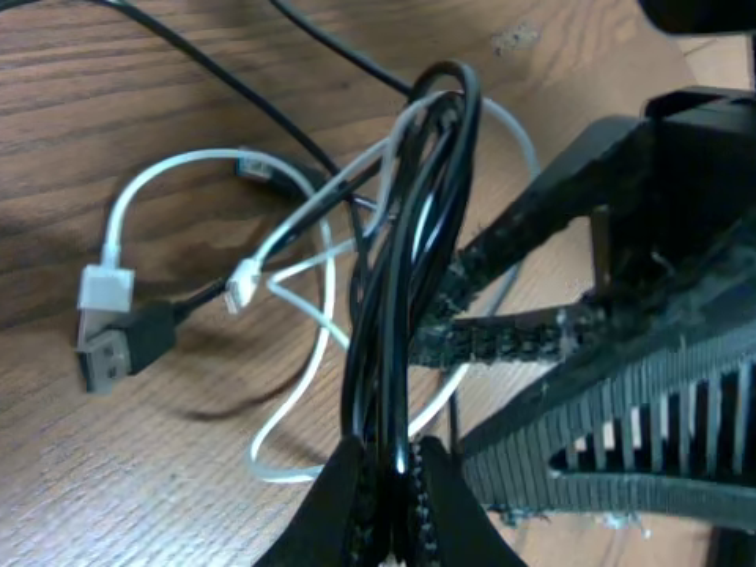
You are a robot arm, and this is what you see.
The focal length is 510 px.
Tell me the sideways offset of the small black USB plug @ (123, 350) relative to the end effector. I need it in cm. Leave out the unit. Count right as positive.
-8.2
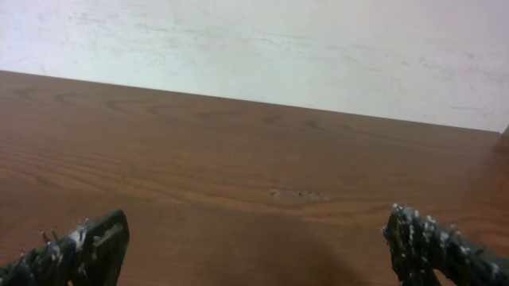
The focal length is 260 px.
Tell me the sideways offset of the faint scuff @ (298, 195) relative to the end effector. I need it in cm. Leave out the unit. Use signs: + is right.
+6.3
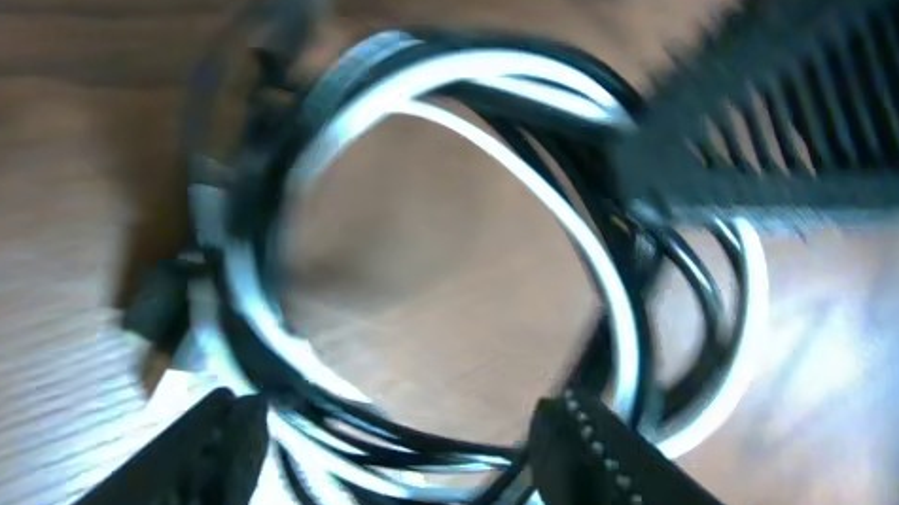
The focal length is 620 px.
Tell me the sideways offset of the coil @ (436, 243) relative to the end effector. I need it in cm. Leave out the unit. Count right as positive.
+1.2
